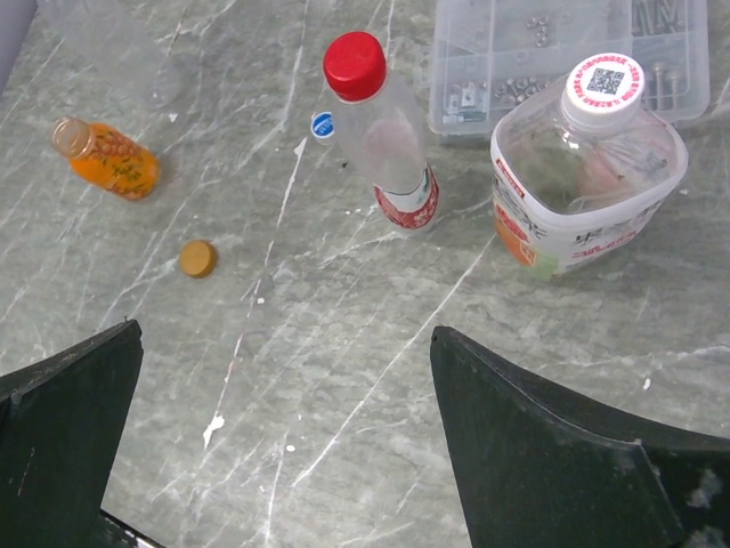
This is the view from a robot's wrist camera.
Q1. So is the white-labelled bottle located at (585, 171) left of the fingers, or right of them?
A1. right

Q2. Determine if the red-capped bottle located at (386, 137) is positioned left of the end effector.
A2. No

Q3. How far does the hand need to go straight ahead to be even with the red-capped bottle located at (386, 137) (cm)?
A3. 17.2

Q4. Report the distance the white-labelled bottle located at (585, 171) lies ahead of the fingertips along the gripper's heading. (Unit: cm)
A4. 10.9

